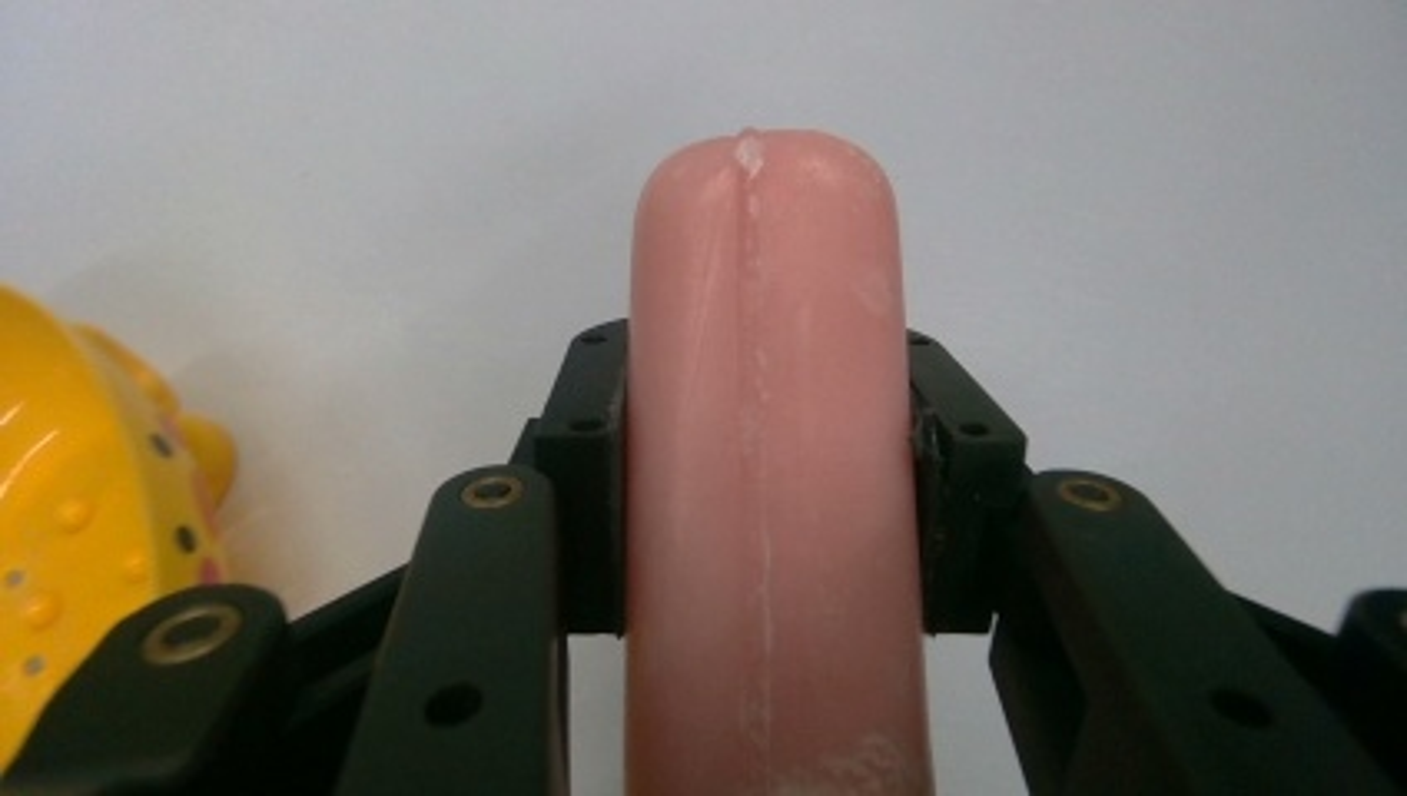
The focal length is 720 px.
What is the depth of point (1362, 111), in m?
0.230
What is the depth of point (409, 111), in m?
0.228
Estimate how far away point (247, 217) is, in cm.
21.5
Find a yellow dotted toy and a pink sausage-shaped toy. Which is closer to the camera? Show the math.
Yellow dotted toy: at (94, 519), depth ≈ 16.3 cm
Pink sausage-shaped toy: at (774, 681), depth ≈ 7.3 cm
Compare the depths: 7.3 < 16.3
Closer to the camera: pink sausage-shaped toy
